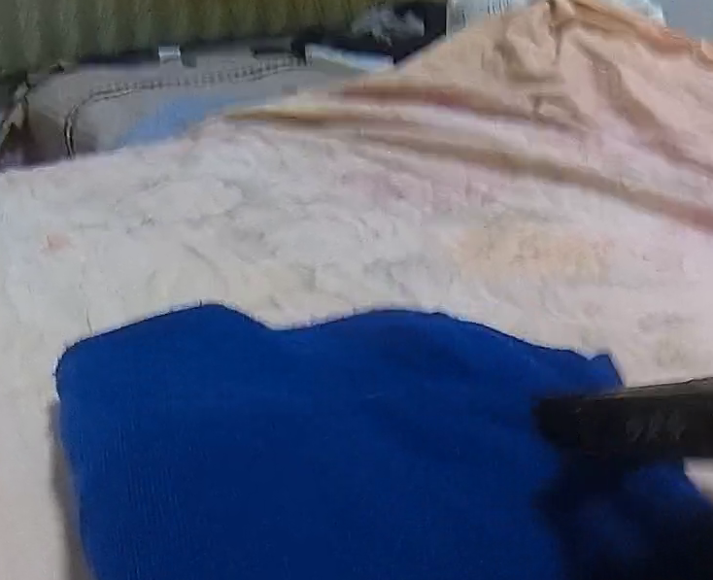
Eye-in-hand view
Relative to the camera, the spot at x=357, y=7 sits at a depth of 168.3 cm.
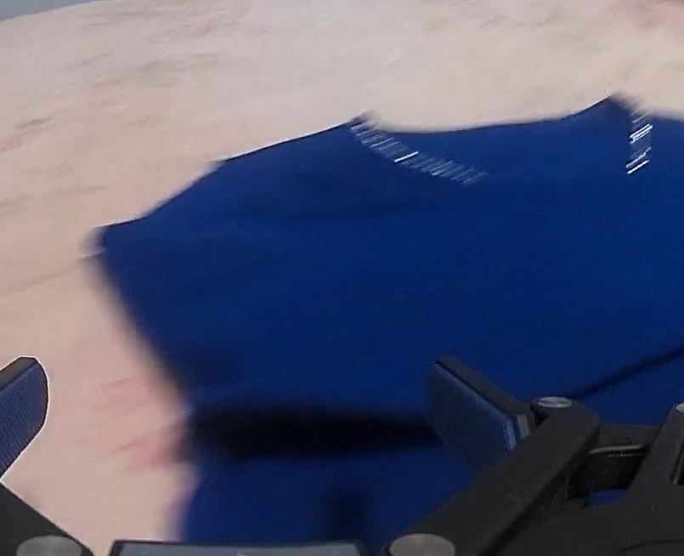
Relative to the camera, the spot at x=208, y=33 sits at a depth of 51.6 cm.
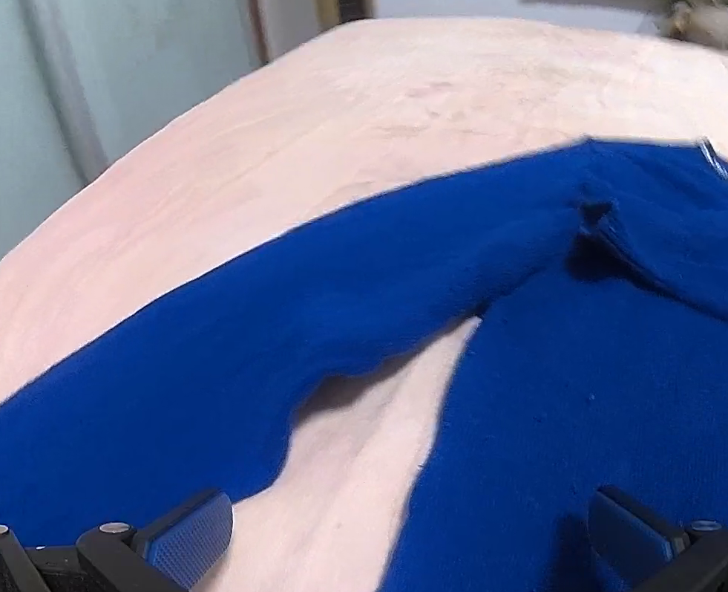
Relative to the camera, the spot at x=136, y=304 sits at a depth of 26.9 cm.
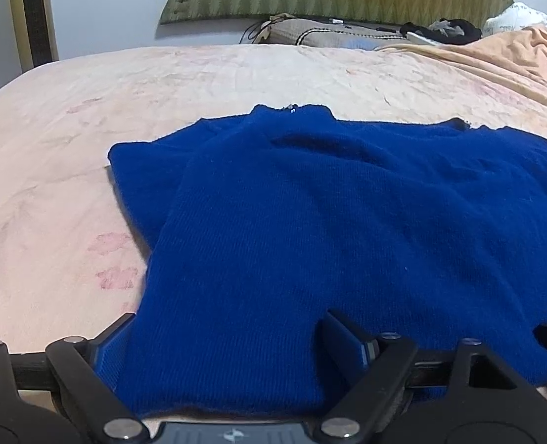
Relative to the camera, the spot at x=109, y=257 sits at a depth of 18.2 cm.
